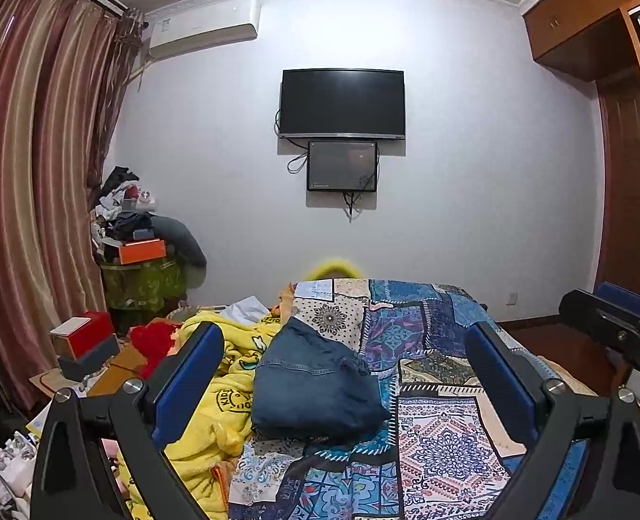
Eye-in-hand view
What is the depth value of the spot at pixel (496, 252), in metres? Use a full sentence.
The distance between the lens and the spot at pixel (496, 252) is 1.71 m.

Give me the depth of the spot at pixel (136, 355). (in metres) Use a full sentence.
From the lens, the spot at pixel (136, 355) is about 0.71 m away.

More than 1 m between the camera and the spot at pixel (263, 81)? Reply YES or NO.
YES.

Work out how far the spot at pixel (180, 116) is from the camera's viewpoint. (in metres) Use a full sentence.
The spot at pixel (180, 116) has a depth from the camera of 1.63 m.

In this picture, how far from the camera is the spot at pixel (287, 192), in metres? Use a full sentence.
In this image, the depth of the spot at pixel (287, 192) is roughly 1.71 m.

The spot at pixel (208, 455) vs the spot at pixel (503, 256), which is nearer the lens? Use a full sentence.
Between the spot at pixel (208, 455) and the spot at pixel (503, 256), the one closer to the camera is the spot at pixel (208, 455).

